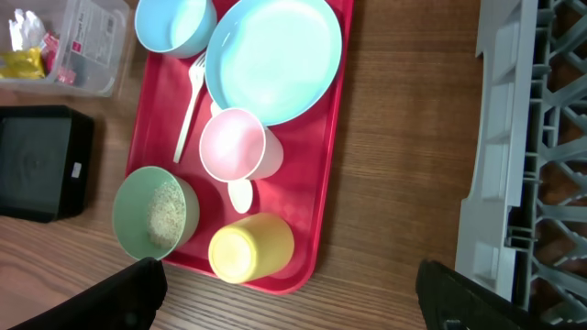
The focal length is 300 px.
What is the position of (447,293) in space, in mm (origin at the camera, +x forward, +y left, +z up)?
(78, -41, -34)

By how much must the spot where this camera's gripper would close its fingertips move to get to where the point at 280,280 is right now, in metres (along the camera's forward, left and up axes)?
(0.260, 0.012, -0.104)

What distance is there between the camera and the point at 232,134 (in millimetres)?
336

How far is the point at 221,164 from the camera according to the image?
0.327 m

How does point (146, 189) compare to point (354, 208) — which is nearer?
point (354, 208)

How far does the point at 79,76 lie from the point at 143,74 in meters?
0.088

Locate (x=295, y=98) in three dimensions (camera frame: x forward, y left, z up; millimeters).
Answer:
(374, -7, 83)

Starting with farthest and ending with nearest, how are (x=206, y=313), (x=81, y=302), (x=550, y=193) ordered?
(x=206, y=313) > (x=550, y=193) > (x=81, y=302)

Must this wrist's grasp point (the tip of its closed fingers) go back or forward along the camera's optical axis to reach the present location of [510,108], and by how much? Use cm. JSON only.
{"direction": "forward", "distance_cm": 12.7}

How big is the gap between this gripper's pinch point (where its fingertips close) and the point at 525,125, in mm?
215

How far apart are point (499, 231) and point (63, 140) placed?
24.51 inches

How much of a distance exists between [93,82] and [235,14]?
24.8cm

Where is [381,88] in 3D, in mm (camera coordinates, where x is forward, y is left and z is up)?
(347, -106, 89)

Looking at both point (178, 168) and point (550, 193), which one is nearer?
point (550, 193)

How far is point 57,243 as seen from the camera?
49.0 cm

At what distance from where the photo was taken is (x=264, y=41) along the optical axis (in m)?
0.397

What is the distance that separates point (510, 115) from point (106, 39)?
52.7 centimetres

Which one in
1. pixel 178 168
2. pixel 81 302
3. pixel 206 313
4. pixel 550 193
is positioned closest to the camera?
pixel 81 302

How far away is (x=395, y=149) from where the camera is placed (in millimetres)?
334

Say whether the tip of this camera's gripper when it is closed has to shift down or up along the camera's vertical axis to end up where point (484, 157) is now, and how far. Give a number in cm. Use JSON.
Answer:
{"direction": "up", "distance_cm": 4.1}

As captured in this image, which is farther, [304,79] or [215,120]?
[304,79]

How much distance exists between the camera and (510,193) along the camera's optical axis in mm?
209

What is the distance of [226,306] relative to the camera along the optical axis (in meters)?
0.379

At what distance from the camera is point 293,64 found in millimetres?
380

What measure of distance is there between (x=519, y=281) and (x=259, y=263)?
0.243 metres

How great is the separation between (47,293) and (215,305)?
321 mm

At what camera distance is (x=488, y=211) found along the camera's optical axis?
237 millimetres
